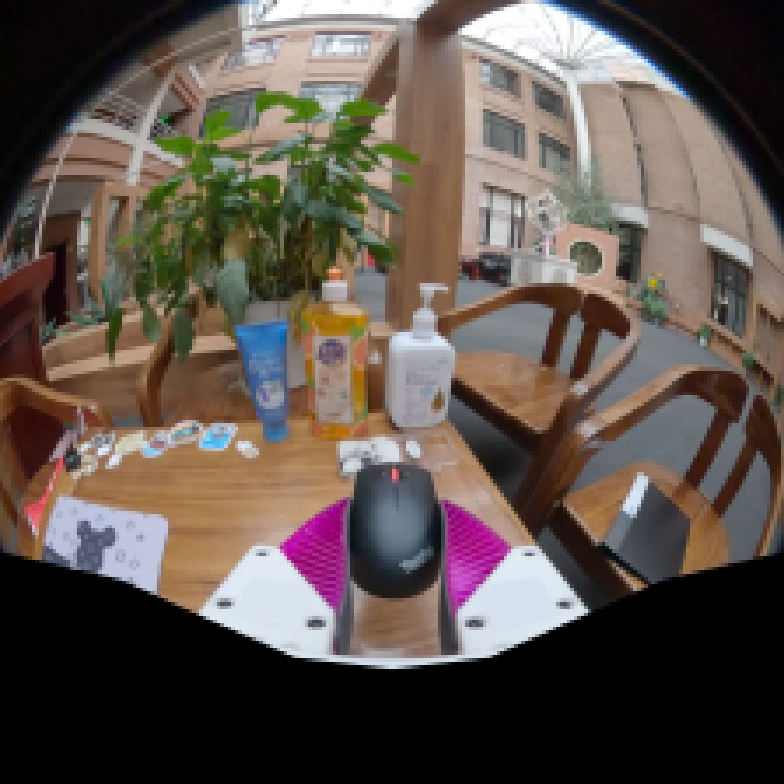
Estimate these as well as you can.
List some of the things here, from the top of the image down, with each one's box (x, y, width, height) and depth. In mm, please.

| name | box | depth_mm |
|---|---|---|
| orange soap bottle | [301, 266, 70, 175] | 346 |
| wooden chair | [438, 284, 202, 238] | 882 |
| white pump bottle | [385, 284, 70, 143] | 406 |
| blue squeeze tube | [234, 322, 56, 119] | 349 |
| sticker | [168, 420, 35, 28] | 384 |
| sticker | [200, 424, 38, 28] | 388 |
| sticker | [144, 430, 24, 28] | 360 |

